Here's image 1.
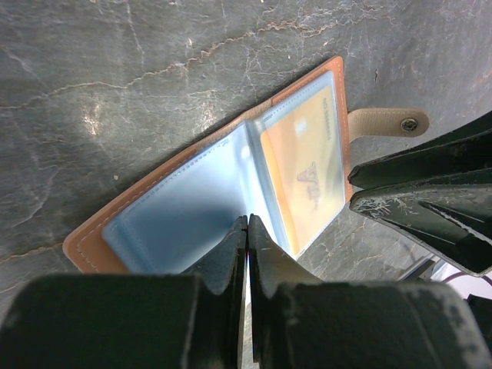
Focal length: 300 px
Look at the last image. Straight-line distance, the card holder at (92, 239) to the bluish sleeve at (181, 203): 0.034 m.
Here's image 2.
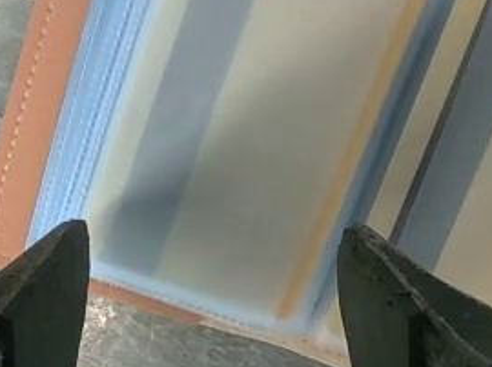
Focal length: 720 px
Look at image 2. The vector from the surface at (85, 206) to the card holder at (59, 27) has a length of 0.041 m.
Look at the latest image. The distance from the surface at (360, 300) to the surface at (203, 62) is 0.061 m.
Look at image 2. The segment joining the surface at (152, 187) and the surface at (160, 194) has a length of 0.003 m.
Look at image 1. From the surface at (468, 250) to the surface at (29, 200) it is 0.207 m.
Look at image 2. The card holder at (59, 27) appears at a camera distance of 0.156 m.
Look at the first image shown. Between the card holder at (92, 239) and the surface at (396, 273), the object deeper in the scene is the surface at (396, 273).
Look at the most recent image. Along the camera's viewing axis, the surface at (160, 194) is 0.163 m out.
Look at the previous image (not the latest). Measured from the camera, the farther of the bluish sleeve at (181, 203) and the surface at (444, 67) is the surface at (444, 67).
